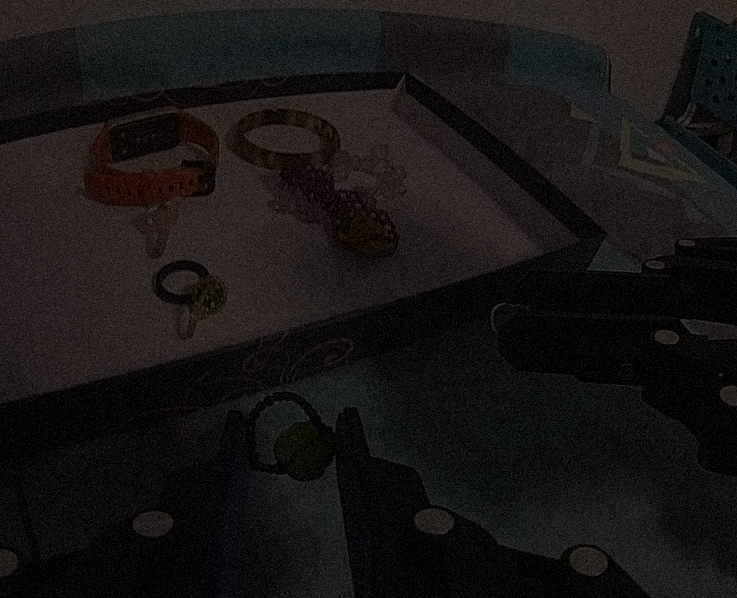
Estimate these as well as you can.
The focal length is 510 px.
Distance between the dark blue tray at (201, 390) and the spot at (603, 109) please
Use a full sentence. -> The Euclidean distance from the dark blue tray at (201, 390) to the spot at (603, 109) measures 19.9 inches.
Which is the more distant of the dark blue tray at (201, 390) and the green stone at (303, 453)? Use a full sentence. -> Comparing the dark blue tray at (201, 390) with the green stone at (303, 453), the object at greater depth is the dark blue tray.
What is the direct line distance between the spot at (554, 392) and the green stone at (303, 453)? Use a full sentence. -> The spot at (554, 392) and the green stone at (303, 453) are 4.9 inches apart.
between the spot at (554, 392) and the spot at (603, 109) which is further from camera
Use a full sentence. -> Between the spot at (554, 392) and the spot at (603, 109), the one lying at greater depth is the spot at (603, 109).
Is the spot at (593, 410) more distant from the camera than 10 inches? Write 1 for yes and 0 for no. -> 0
